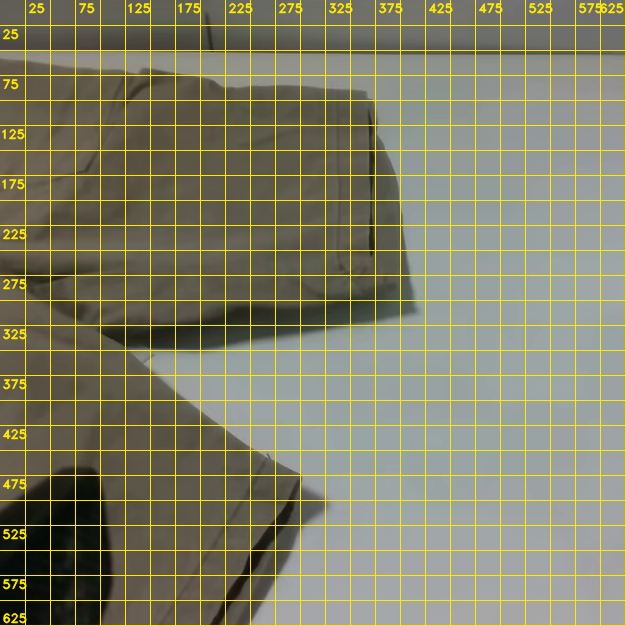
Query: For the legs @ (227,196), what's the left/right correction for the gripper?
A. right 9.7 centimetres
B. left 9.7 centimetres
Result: B
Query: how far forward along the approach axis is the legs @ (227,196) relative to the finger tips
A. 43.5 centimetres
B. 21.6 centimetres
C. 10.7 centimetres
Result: A
